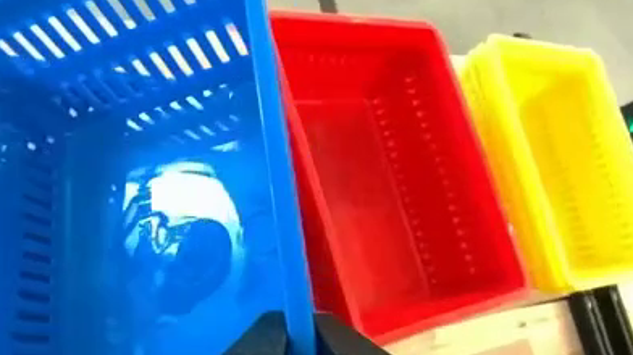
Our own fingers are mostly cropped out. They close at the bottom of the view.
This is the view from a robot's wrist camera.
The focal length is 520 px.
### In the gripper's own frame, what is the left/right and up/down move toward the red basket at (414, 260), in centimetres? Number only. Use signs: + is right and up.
(8.7, -6.6)

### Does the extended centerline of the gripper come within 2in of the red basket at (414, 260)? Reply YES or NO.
NO

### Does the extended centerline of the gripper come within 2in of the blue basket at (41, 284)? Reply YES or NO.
NO

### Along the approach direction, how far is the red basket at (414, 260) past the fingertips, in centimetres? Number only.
21.2

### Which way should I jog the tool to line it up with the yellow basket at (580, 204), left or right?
right

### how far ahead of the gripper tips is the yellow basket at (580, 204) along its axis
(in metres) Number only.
0.271

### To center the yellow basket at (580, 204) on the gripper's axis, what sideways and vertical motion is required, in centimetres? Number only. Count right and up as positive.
(22.3, -4.4)

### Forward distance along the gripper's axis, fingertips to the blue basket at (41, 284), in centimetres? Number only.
9.1

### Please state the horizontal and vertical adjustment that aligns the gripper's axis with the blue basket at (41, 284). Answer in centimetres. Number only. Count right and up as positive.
(-9.6, -2.9)

